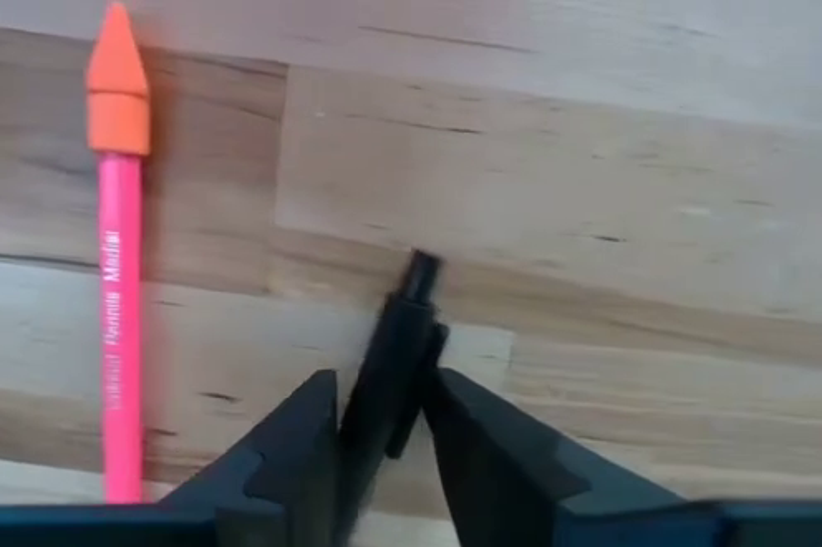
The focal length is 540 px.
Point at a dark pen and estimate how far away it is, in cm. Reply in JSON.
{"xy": [391, 358], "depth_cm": 10.1}
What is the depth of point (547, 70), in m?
0.096
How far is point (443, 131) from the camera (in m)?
0.099
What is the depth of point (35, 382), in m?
0.110
